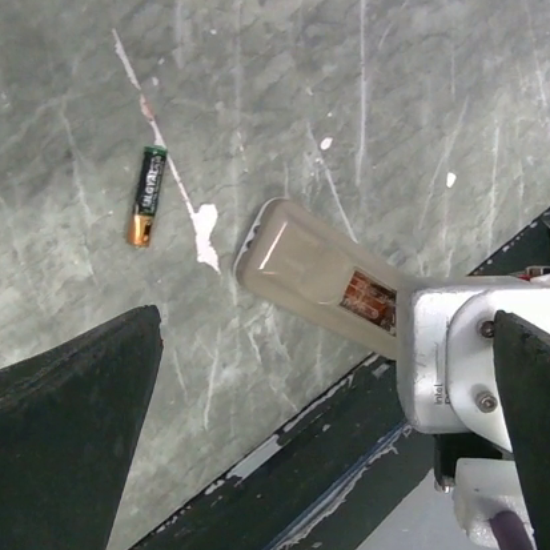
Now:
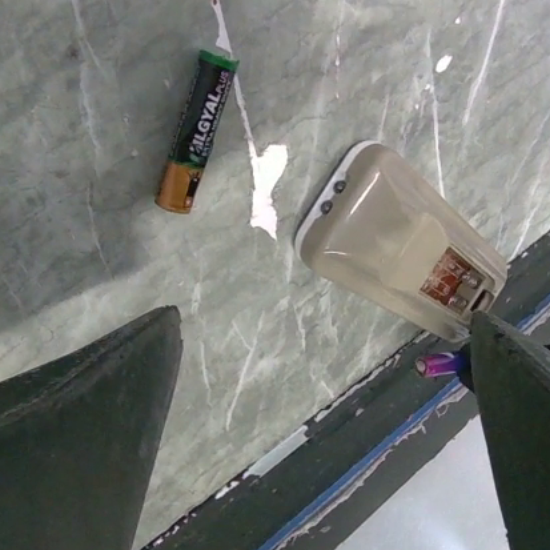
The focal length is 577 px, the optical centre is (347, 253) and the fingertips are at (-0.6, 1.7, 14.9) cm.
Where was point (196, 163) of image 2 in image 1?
[147, 213]
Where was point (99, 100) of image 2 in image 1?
[85, 181]
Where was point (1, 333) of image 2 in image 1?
[33, 331]
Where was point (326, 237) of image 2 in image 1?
[250, 263]
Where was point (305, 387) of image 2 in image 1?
[268, 397]
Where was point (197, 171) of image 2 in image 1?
[149, 218]
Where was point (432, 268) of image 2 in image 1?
[351, 292]
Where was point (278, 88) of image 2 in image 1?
[202, 167]
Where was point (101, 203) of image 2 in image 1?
[92, 244]
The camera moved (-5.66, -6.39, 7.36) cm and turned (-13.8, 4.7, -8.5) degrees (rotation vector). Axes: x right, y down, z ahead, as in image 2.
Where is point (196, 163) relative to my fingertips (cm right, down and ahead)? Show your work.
Same point in image 1: (147, 213)
Lens distortion: small
Without the rotation = (147, 213) rotated by (13.8, -4.7, 8.5) degrees = (99, 28)
Parallax in y = 28 - 163 = -135 px
Pixels from centre = 28 - 253 = -225 px
Depth = (focal length * move down - pixels from centre * move ahead) / parallax = (577 * (-6.39) - (-225) * 7.36) / (-135) = (-3687.03 - (-1656)) / (-135) = -2031.03 / (-135) = 15.0 cm
Right of the camera = (x - centre x) * depth / focal length = (196 - 347) * 15.0 / 577 = -3.9 cm
Down from the camera = (y - centre y) * depth / focal length = (163 - 253) * 15.0 / 577 = -2.3 cm
From the fingertips = (right, down, depth) - fingertips = (-3.9, -2.3, 15.0) - (-0.6, 1.7, 14.9) = (-3.3, -4.0, 0.1) cm
Between the fingers? no
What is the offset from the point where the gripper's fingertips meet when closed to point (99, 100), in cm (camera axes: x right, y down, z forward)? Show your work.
Same point in image 1: (85, 181)
Lens distortion: small
Without the rotation = (85, 181) rotated by (13.8, -4.7, 8.5) degrees = (30, -21)
Parallax in y = -21 - 100 = -121 px
Pixels from centre = -21 - 253 = -274 px
Depth = (focal length * move down - pixels from centre * move ahead) / parallax = (577 * (-6.39) - (-274) * 7.36) / (-121) = (-3687.03 - (-2016.64)) / (-121) = -1670.39 / (-121) = 13.8 cm
Right of the camera = (x - centre x) * depth / focal length = (99 - 347) * 13.8 / 577 = -5.9 cm
Down from the camera = (y - centre y) * depth / focal length = (100 - 253) * 13.8 / 577 = -3.7 cm
From the fingertips = (right, down, depth) - fingertips = (-5.9, -3.7, 13.8) - (-0.6, 1.7, 14.9) = (-5.3, -5.4, -1.1) cm
Between the fingers? no
